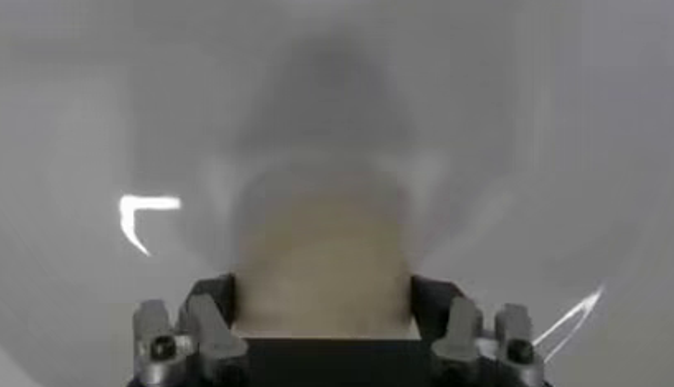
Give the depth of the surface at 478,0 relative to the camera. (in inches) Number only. 9.1
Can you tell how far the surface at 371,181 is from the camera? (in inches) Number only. 9.5
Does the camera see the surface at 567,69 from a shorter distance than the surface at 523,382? no
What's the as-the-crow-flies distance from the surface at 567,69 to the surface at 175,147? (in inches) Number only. 6.9
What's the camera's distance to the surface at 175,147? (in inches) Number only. 8.8
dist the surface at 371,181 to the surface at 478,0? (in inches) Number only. 3.6
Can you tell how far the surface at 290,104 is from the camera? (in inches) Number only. 9.0
